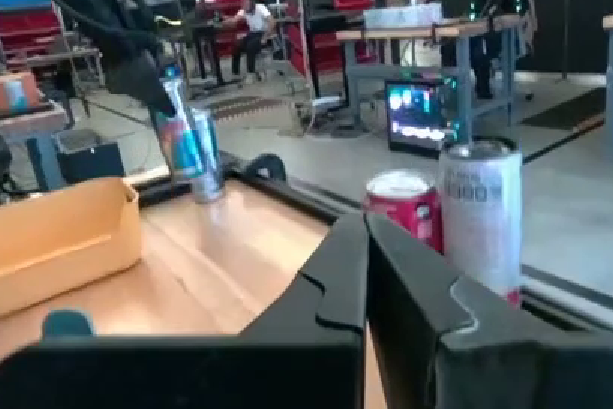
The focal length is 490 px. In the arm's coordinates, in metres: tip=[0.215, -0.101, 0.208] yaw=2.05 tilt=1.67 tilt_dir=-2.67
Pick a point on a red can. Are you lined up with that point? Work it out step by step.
Red can: at (399, 189)
Going straight down, the gripper lands: below the image
Offset right in the image ≈ 0.045 m
Offset up in the image ≈ 0.261 m
Image right, in the arm's axes = (cos(yaw), sin(yaw)) = (cos(2.05), sin(2.05)) = (-0.461, 0.887)
Image up, in the arm's axes = (-sin(yaw), cos(yaw)) = (-0.887, -0.461)
Move = offset right × image right + offset up × image up = 0.045 × (-0.461, 0.887) + 0.261 × (-0.887, -0.461) = (-0.252, -0.080) m
Target = tip + move = (0.215, -0.101) + (-0.252, -0.080) = (-0.037, -0.181) m
Distance to move = √((-0.252)² + (-0.080)²) = 0.264 m
Lined up (within 0.02 m)? 0.264 ≥ 0.02, so no
